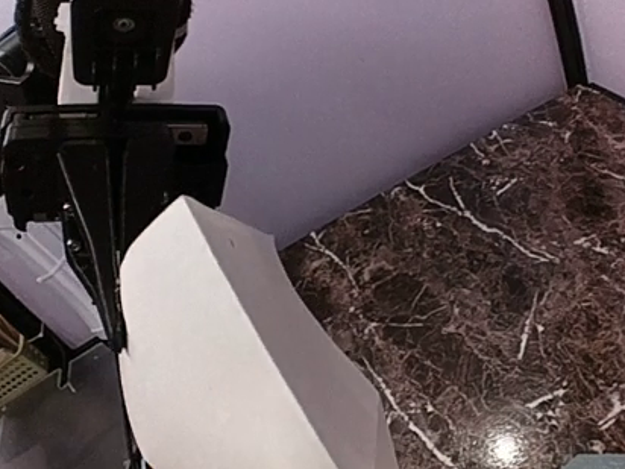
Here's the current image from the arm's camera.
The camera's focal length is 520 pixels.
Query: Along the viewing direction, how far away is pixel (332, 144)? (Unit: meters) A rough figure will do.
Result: 0.76
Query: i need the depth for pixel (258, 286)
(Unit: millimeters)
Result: 135
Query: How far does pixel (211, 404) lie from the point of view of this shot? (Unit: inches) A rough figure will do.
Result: 5
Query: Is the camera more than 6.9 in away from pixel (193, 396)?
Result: no
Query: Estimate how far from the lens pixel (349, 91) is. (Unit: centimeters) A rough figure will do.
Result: 73
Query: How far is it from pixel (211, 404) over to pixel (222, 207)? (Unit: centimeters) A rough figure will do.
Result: 65
